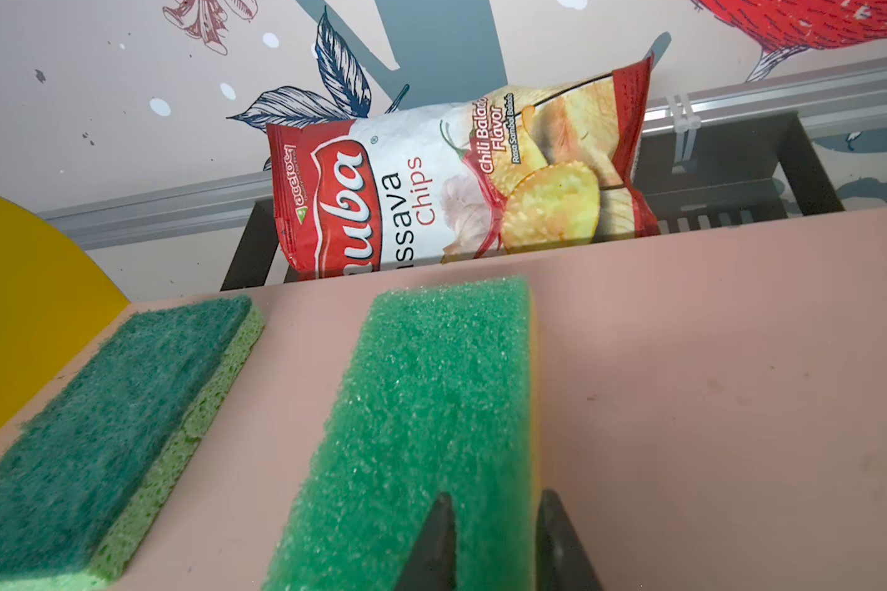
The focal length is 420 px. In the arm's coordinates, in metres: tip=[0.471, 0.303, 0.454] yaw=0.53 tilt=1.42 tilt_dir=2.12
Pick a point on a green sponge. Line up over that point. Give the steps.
Green sponge: pixel (44, 532)
Going straight down, the gripper lands at: (501, 541)
Gap right in the picture ≈ -0.144 m
Gap up in the picture ≈ 0.017 m
Picture right, in the arm's axes = (cos(yaw), sin(yaw)) = (cos(0.53), sin(0.53)) = (0.863, 0.506)
Picture up, in the arm's axes = (-sin(yaw), cos(yaw)) = (-0.506, 0.863)
Move = gap right · picture right + gap up · picture up = -0.144 · (0.863, 0.506) + 0.017 · (-0.506, 0.863) = (-0.133, -0.058) m
Goal = tip + move = (0.471, 0.303) + (-0.133, -0.058) = (0.338, 0.245) m
Length of the move = √((-0.133)² + (-0.058)²) = 0.145 m
Lined up before moving (within 0.02 m)? 0.145 ≥ 0.02, so no
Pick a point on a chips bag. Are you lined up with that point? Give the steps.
Chips bag: pixel (503, 173)
Going straight down, the gripper lands at: (501, 541)
Gap right in the picture ≈ 0.007 m
Gap up in the picture ≈ 0.193 m
Picture right, in the arm's axes = (cos(yaw), sin(yaw)) = (cos(0.53), sin(0.53)) = (0.863, 0.506)
Picture up, in the arm's axes = (-sin(yaw), cos(yaw)) = (-0.506, 0.863)
Move = gap right · picture right + gap up · picture up = 0.007 · (0.863, 0.506) + 0.193 · (-0.506, 0.863) = (-0.092, 0.170) m
Goal = tip + move = (0.471, 0.303) + (-0.092, 0.170) = (0.379, 0.473) m
Length of the move = √((-0.092)² + 0.170²) = 0.193 m
Lined up (within 0.02 m)? 0.193 ≥ 0.02, so no
